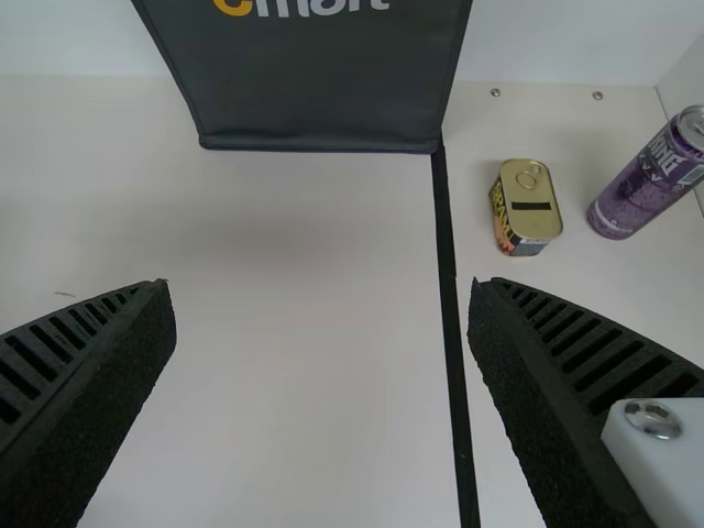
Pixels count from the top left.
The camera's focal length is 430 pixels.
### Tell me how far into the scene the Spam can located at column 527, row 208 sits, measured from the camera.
459 mm

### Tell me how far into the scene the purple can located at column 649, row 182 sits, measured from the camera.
411 mm

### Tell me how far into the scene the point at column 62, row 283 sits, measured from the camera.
461 mm

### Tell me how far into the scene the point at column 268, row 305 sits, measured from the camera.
453 mm

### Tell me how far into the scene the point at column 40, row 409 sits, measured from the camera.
68 mm

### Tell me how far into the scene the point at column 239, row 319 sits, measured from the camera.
446 mm

